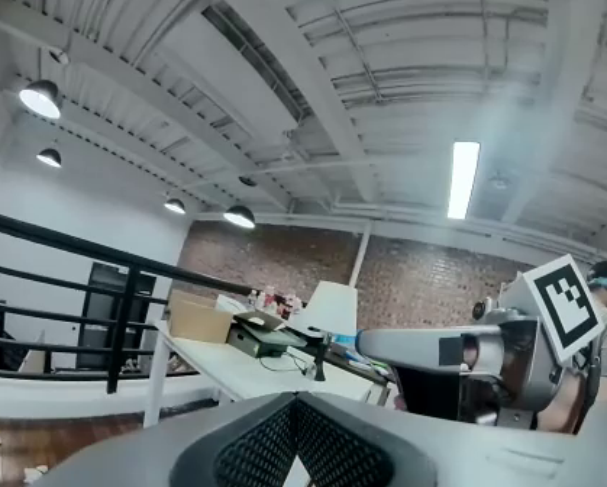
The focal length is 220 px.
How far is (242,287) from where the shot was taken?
67.84 inches

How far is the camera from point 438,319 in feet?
8.906

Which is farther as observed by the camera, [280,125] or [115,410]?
[280,125]

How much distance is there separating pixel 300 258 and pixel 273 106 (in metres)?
2.733

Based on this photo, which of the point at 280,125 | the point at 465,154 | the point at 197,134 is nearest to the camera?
the point at 465,154

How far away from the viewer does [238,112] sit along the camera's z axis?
2.195m

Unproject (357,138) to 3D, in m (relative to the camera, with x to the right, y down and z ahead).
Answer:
(0.629, -1.249, 2.528)

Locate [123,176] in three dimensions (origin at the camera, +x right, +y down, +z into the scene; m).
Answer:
(-4.551, -1.946, 4.686)

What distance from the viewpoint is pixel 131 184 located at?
4872 mm

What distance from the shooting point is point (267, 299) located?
1663 mm

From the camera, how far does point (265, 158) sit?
11.821 feet

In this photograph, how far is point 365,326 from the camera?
3.172 meters

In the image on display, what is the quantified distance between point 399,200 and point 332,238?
1319 millimetres

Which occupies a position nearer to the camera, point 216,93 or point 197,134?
point 216,93

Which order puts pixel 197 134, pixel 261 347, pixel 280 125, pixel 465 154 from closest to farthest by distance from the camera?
pixel 261 347 → pixel 465 154 → pixel 280 125 → pixel 197 134

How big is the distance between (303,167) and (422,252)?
2.147 m

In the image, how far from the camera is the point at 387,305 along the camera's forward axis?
3.144 meters

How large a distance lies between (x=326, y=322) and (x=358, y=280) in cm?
293.6

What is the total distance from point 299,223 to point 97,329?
6257 millimetres

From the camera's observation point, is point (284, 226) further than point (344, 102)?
Yes

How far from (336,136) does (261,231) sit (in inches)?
123.15

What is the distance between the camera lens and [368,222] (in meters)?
3.630

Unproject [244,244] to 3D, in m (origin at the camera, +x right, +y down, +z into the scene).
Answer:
(-1.409, -0.006, 5.132)
